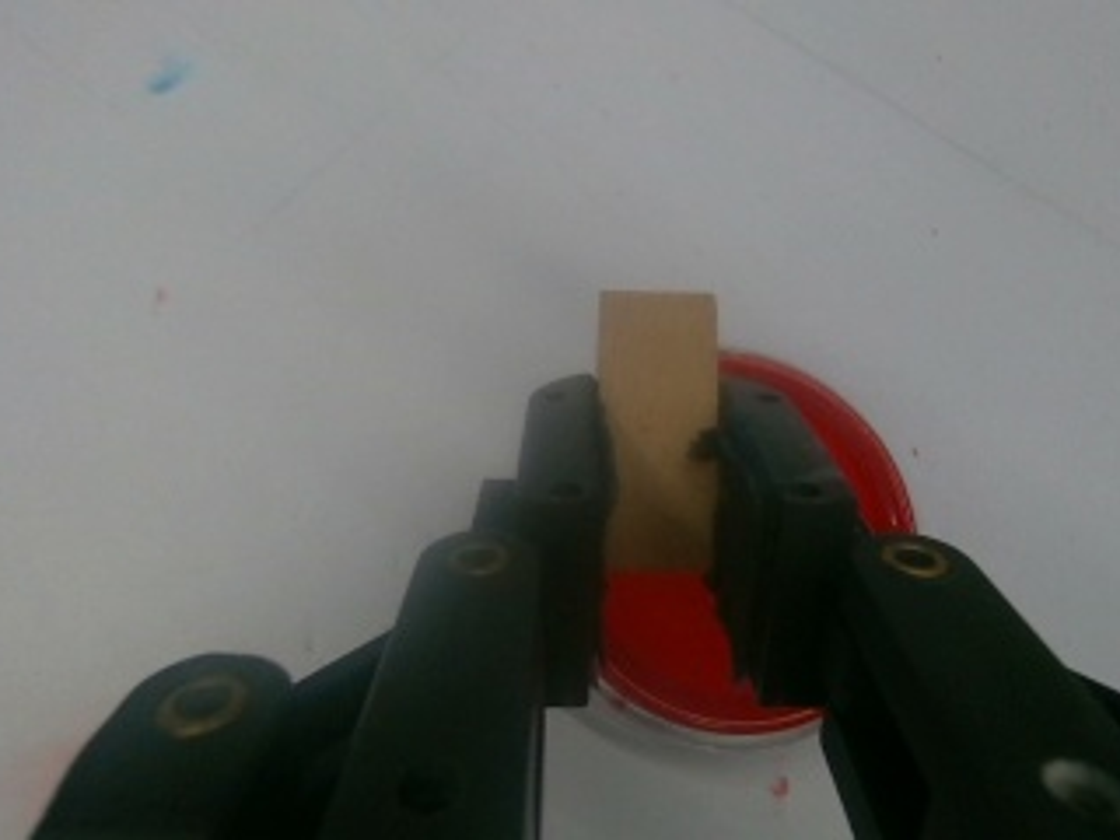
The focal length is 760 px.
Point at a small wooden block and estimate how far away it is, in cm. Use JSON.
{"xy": [656, 344], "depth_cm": 9.7}
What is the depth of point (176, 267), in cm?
17.1
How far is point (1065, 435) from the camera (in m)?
0.18
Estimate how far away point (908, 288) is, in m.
0.19
